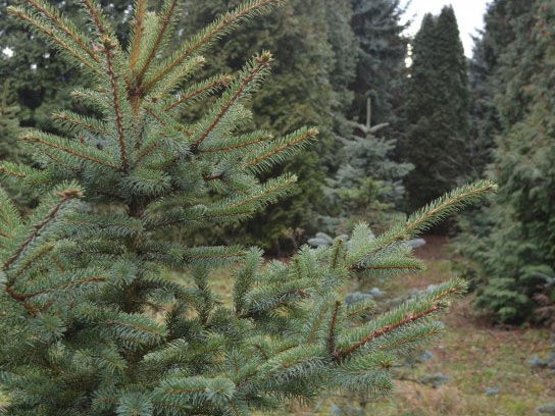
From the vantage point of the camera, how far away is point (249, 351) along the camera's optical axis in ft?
5.64

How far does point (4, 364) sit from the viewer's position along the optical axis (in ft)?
5.46

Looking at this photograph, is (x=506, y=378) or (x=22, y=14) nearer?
(x=22, y=14)

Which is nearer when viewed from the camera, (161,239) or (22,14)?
(22,14)

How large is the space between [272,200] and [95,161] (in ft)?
2.14

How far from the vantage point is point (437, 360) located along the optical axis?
8.19 m

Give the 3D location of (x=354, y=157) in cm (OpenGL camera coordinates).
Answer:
(157, 103, -1133)

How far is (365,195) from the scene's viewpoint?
8.29 meters

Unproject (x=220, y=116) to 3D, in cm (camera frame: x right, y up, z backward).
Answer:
(-19, 31, -190)

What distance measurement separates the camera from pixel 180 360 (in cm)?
194

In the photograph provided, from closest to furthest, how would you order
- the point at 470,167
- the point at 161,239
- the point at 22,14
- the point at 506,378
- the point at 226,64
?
the point at 22,14 < the point at 161,239 < the point at 506,378 < the point at 226,64 < the point at 470,167

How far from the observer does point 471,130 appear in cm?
2323

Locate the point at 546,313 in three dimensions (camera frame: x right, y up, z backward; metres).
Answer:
(4.02, -1.58, -8.14)

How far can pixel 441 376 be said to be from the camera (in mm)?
4675

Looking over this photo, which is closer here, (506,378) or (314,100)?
(506,378)

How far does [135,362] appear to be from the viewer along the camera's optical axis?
205cm

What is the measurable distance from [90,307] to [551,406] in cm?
556

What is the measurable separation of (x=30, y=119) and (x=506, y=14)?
50.9ft

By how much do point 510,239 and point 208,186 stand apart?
28.0 ft

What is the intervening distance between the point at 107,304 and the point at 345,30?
1979 centimetres

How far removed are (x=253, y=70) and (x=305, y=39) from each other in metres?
13.2

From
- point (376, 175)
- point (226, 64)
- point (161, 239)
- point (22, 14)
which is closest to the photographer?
point (22, 14)

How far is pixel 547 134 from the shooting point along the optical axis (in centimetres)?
903
